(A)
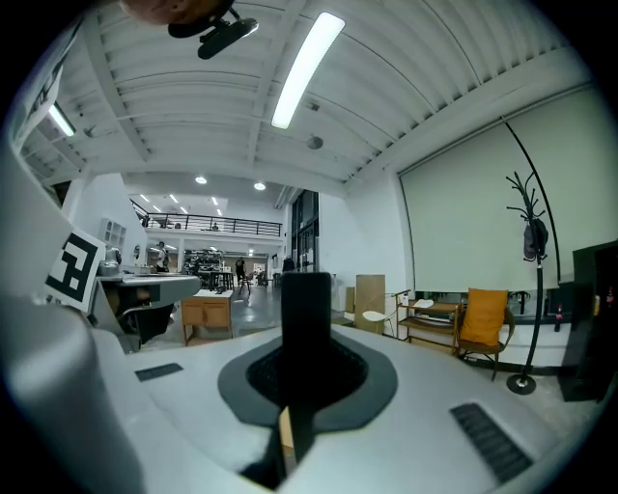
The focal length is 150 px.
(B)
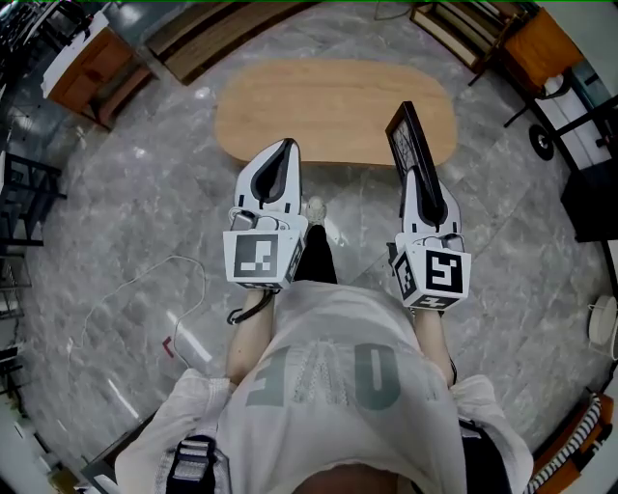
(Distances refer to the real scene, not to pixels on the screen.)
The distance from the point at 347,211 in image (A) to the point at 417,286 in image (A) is 6 ft.
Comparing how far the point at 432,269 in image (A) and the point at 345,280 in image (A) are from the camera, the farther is the point at 345,280 in image (A).
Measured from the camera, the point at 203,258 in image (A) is 20 ft away.
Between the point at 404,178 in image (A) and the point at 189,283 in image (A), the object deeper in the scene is the point at 404,178 in image (A).
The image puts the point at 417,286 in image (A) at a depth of 6 ft.
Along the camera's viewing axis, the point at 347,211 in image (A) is 10 ft out.
